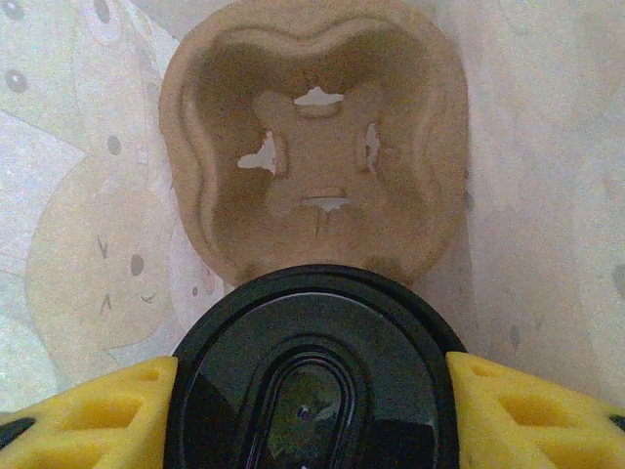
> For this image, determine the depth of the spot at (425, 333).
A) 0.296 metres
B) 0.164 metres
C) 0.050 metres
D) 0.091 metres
D
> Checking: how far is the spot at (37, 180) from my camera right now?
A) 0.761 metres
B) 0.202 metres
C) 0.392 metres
B
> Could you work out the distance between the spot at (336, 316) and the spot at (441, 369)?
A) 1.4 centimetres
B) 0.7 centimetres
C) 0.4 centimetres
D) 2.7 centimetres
D
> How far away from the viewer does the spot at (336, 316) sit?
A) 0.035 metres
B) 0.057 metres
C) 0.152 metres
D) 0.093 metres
D
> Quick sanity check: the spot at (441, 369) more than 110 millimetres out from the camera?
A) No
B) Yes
A
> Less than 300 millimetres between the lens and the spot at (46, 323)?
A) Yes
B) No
A
